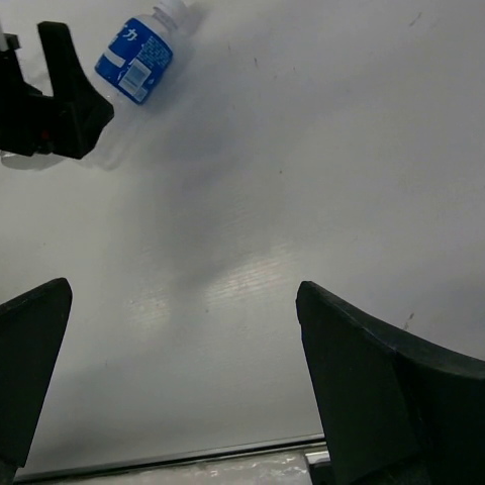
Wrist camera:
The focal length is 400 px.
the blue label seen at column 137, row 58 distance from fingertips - 32.9 cm
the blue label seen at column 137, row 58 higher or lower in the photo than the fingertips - higher
